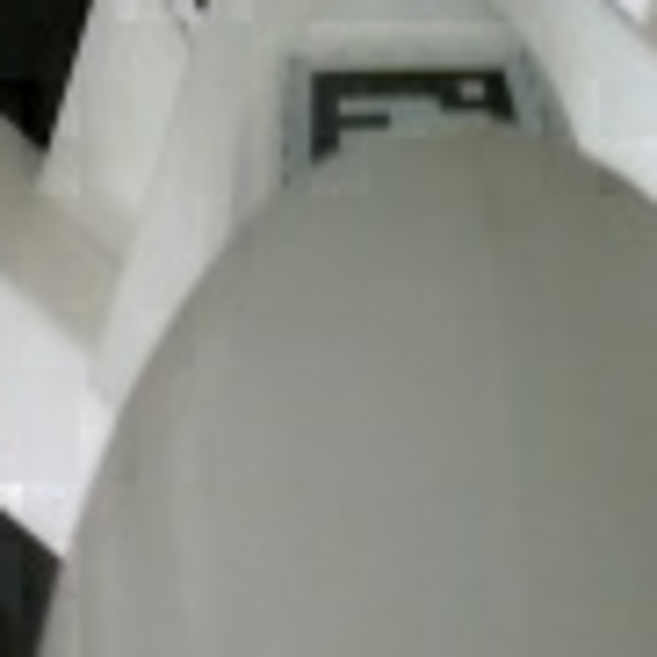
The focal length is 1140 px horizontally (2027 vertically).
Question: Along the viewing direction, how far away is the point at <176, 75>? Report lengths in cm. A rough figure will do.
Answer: 19 centimeters

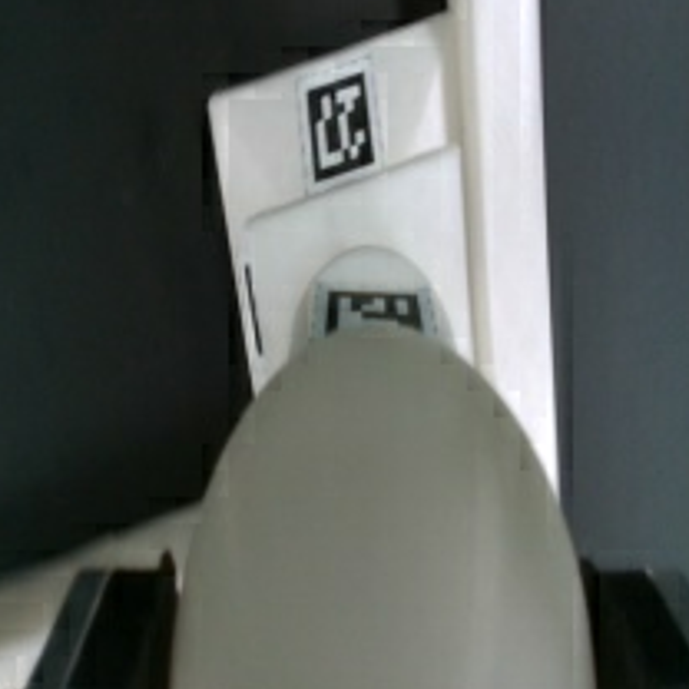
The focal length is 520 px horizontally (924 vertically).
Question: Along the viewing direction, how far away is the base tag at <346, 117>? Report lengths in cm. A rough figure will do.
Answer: 17 centimeters

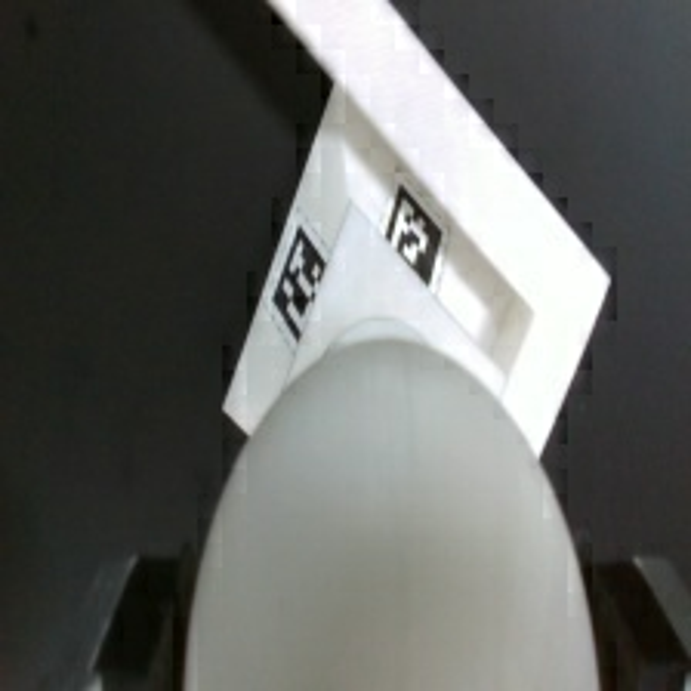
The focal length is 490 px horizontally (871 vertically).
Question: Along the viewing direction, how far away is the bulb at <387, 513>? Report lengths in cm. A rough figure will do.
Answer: 7 centimeters

